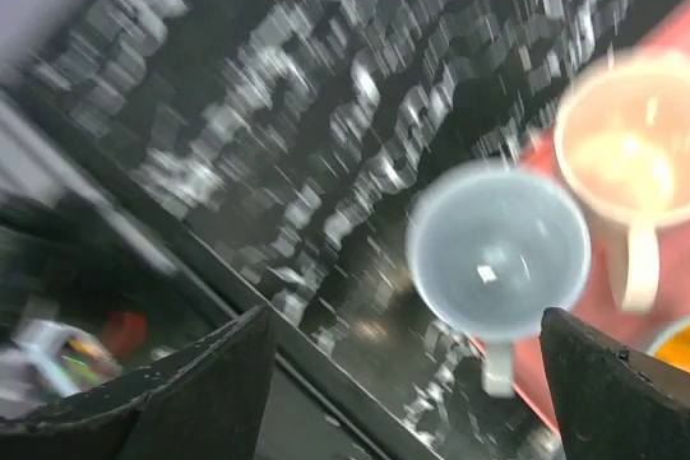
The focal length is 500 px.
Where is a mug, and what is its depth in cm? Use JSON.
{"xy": [498, 237], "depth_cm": 28.2}
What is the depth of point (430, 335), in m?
0.336
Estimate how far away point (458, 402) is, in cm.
32.3
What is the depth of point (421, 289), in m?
0.242
